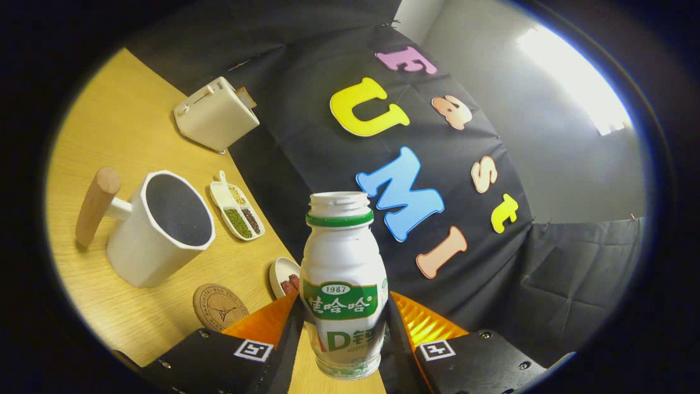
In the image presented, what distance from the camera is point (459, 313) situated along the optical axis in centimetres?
70.8

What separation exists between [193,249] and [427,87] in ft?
4.086

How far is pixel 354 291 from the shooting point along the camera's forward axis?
0.097 metres

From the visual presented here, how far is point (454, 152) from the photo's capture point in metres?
0.903

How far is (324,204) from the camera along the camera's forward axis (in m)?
0.105

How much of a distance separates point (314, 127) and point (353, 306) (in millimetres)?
855

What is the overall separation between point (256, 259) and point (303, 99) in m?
0.821

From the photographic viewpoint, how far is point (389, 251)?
0.816m

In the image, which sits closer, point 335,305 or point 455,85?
point 335,305

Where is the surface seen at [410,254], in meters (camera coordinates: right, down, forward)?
(0.263, 0.282, 0.830)

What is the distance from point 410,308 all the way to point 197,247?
143 mm

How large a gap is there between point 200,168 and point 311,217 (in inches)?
18.22

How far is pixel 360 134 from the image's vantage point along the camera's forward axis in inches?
33.42

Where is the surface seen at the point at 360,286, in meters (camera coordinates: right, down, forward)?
(0.006, 0.054, 0.098)

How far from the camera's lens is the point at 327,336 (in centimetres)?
9.9

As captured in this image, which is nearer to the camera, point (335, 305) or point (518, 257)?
point (335, 305)

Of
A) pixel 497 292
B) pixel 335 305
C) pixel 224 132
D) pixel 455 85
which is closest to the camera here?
pixel 335 305

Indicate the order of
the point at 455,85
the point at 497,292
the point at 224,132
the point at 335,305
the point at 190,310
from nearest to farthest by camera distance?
the point at 335,305, the point at 190,310, the point at 224,132, the point at 497,292, the point at 455,85

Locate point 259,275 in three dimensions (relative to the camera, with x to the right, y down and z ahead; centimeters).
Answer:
(-16.7, 16.2, 32.7)

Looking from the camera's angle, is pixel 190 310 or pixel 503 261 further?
pixel 503 261

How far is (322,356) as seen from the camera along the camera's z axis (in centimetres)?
10.5

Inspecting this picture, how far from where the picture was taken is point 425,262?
0.838 metres

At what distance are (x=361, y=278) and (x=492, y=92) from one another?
5.399ft
